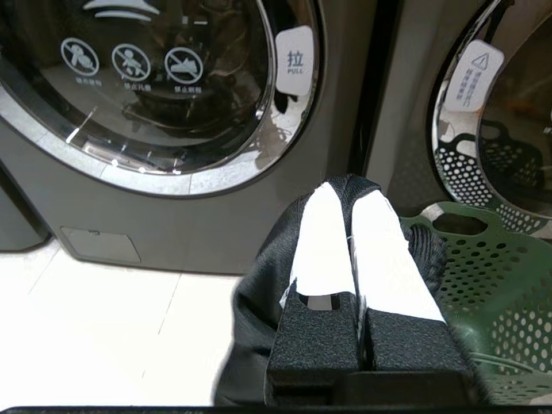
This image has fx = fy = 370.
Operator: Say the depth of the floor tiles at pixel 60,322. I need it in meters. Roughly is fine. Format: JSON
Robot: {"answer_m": 0.89}
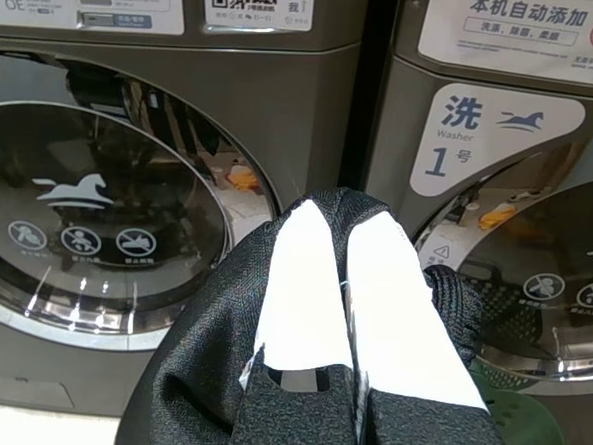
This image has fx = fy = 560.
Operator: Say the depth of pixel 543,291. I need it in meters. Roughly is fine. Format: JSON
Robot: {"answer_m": 0.77}
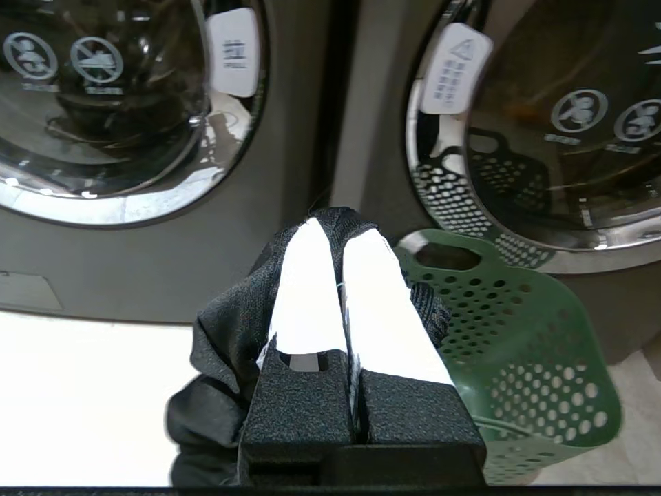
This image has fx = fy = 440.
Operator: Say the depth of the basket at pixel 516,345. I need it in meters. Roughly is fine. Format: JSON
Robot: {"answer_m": 0.78}
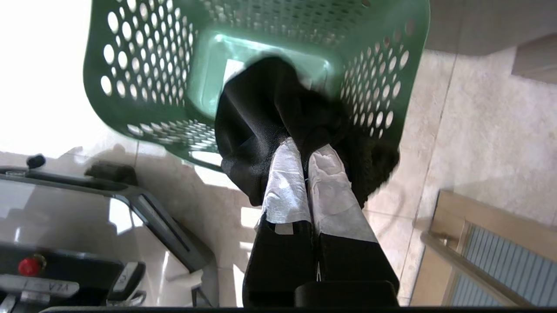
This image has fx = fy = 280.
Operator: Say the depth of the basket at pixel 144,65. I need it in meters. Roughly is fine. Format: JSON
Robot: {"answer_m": 0.43}
